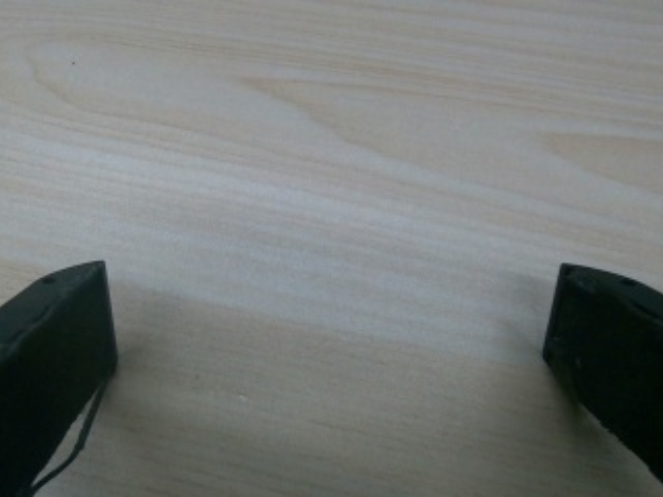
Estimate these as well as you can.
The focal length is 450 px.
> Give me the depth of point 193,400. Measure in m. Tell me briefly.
The camera is separated from point 193,400 by 0.092 m.
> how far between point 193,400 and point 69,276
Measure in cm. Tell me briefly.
Point 69,276 lies at a distance from point 193,400 of about 3.7 cm.
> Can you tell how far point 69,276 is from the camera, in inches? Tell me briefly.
Seen from the camera, point 69,276 lies at a depth of 2.8 in.
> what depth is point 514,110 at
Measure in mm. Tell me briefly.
The camera sees point 514,110 at a depth of 137 mm.
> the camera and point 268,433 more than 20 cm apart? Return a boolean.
false
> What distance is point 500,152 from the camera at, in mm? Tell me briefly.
From the viewpoint of this photo, point 500,152 is 129 mm away.
